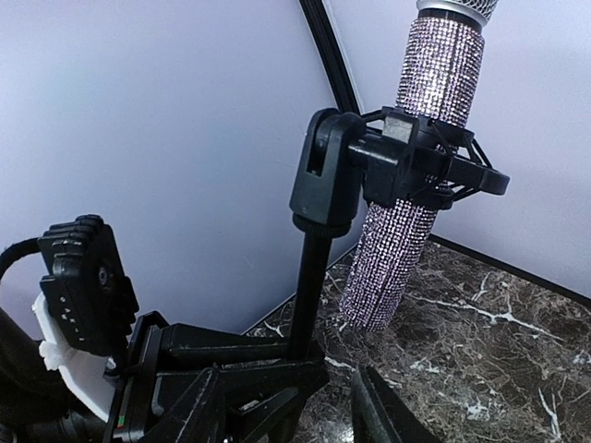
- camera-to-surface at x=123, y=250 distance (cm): 47
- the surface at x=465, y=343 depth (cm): 40
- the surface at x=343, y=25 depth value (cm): 50
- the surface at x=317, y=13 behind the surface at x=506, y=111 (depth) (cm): 15
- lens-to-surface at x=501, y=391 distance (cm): 31
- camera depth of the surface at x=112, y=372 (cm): 13
